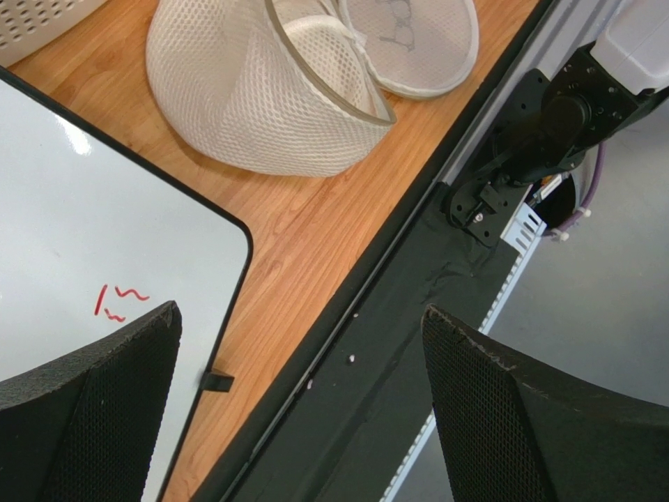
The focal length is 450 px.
Lateral shift needed to align the end effector with the whiteboard at (x=28, y=238)? Roughly is fine. Use a full sentence. -> For the fingers to line up with the whiteboard at (x=28, y=238), the hand should shift 0.14 m left.
How far must the fingertips go to be at the laundry bag at (x=266, y=77)? Roughly is fine. Reply in plain English. -> Distance from the fingertips to the laundry bag at (x=266, y=77): 0.19 m.
how far ahead of the gripper tips is the whiteboard at (x=28, y=238) along its axis
Roughly is fine. Use a full sentence. -> Only counting the approach direction, the whiteboard at (x=28, y=238) is forward of the fingertip plane by 0.07 m.
